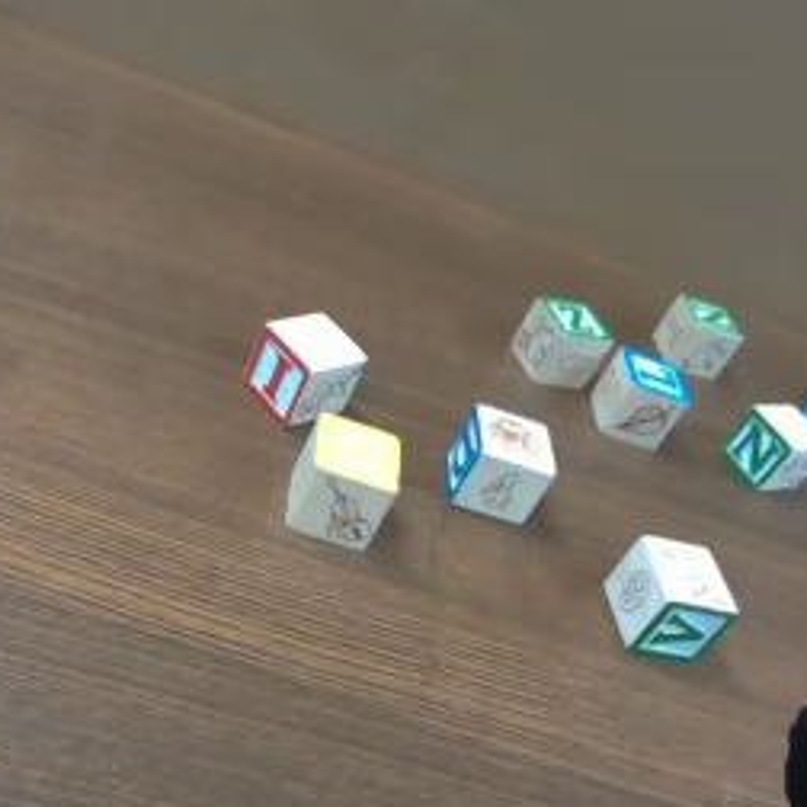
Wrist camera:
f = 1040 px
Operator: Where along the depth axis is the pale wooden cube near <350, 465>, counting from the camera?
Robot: ~13.5 inches.
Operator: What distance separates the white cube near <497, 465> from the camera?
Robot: ~15.1 inches.
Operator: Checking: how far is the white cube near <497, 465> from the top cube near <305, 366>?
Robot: ~3.1 inches.
